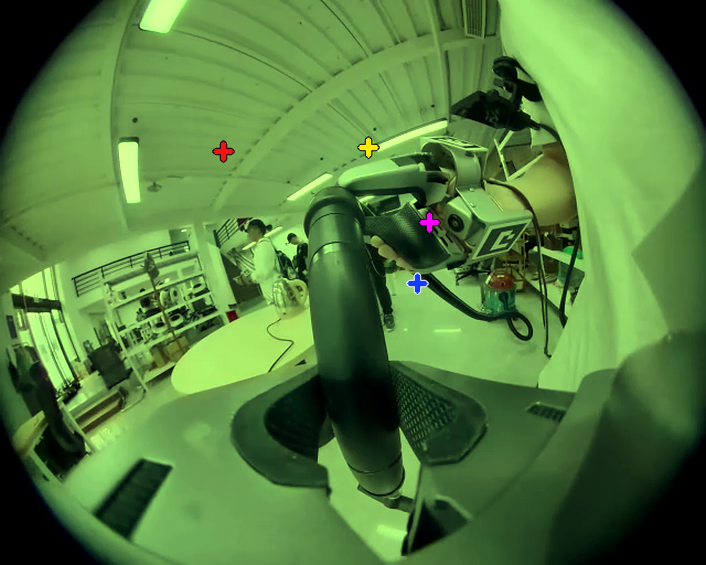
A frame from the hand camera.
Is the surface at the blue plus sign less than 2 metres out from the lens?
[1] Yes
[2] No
[2]
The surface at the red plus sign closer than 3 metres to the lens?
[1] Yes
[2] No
[1]
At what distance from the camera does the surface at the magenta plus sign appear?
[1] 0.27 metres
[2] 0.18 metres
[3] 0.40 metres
[2]
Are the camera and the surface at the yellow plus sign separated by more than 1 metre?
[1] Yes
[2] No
[1]
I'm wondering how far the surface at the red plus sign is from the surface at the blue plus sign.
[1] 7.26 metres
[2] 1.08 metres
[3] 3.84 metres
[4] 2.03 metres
[3]
